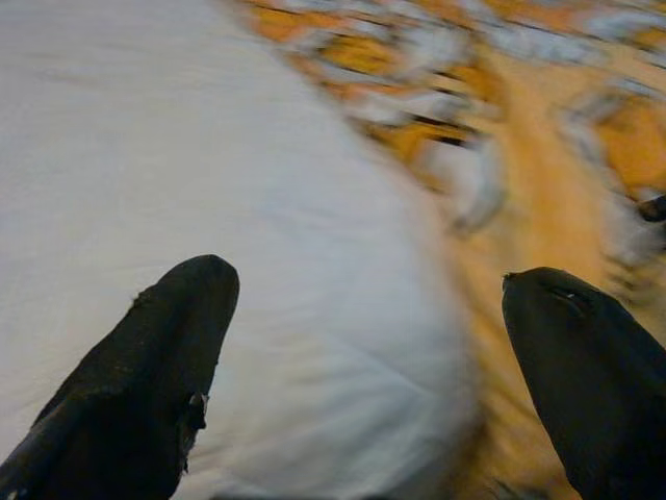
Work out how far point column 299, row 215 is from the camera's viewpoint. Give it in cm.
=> Approx. 39.6 cm
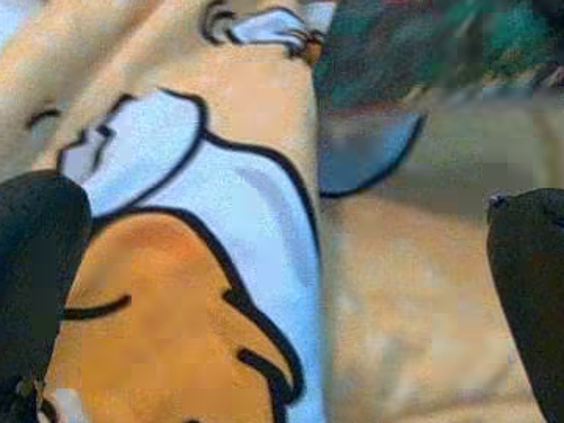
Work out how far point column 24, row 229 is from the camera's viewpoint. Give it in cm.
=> Approx. 7.8 cm
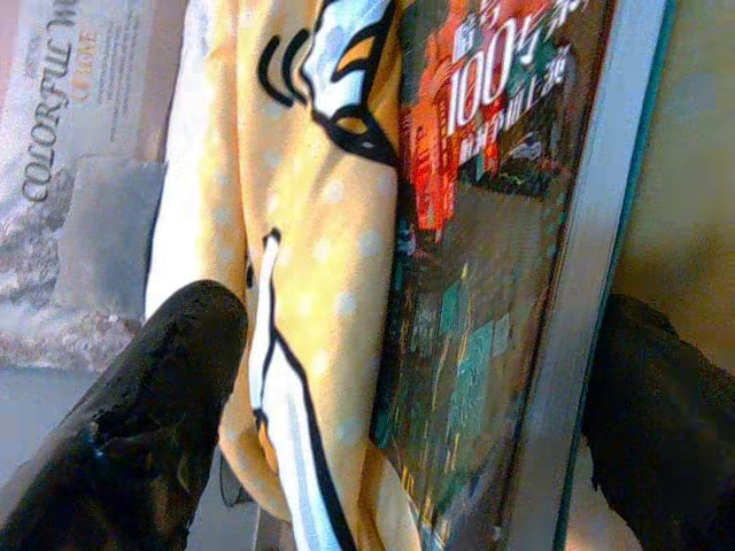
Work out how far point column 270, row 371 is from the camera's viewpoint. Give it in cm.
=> Approx. 19.8 cm
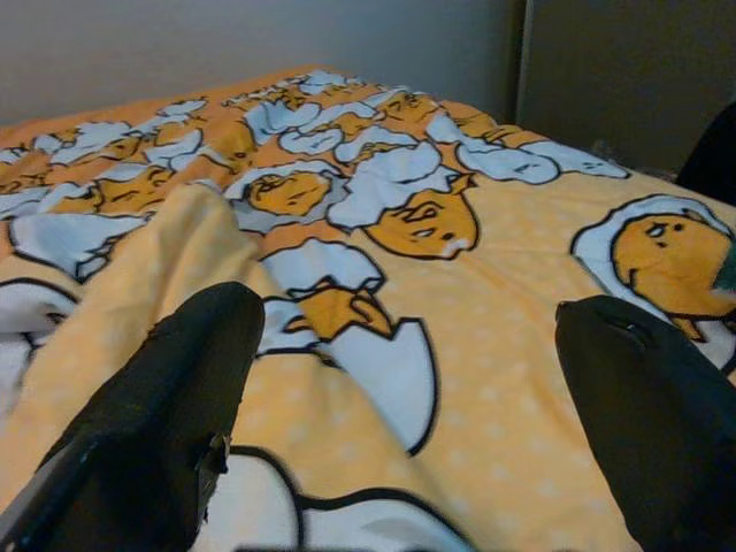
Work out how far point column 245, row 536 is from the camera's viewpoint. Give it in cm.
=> Approx. 22.1 cm
